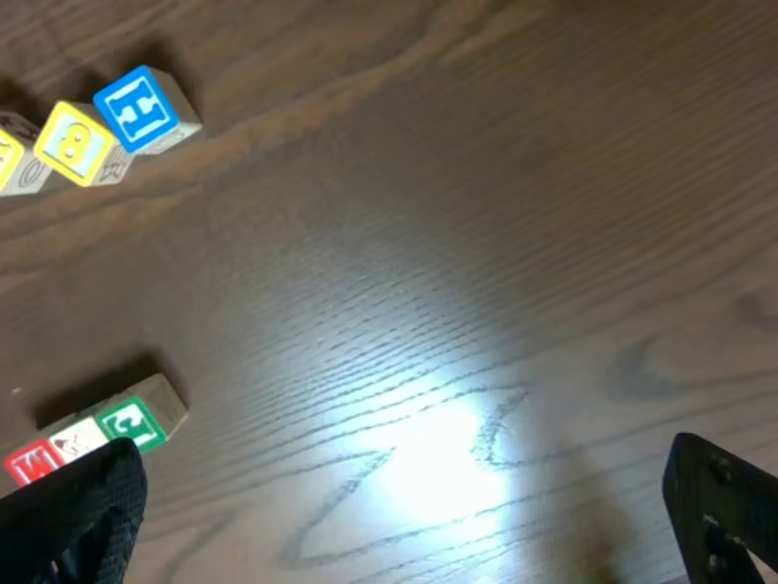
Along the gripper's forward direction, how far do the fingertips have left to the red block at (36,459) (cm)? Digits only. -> 14.7
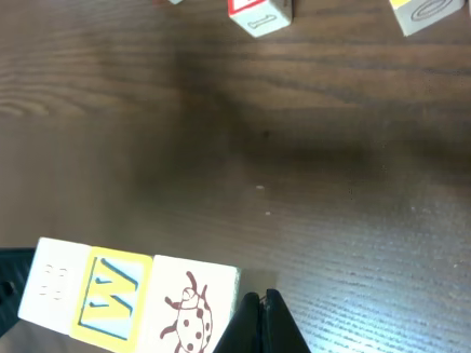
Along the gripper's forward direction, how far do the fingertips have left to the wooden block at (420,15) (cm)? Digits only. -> 12.0
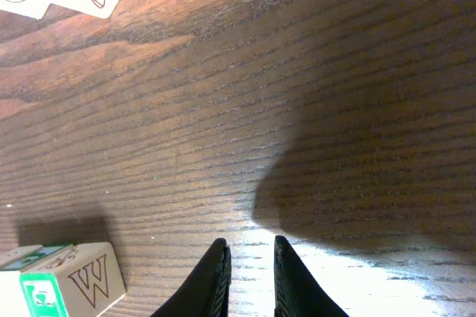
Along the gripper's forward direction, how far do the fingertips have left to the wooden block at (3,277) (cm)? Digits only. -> 2.9
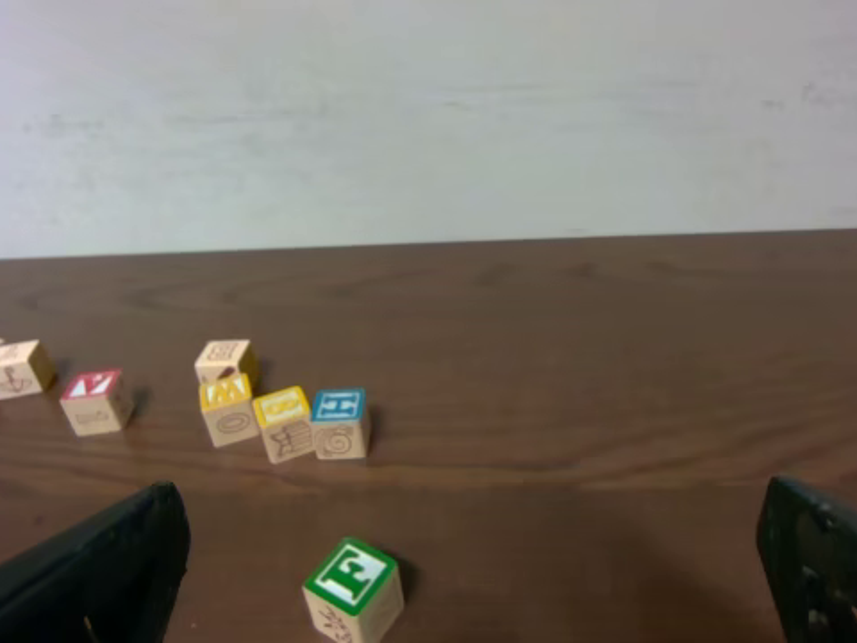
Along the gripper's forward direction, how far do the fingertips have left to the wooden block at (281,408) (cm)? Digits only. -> 21.6
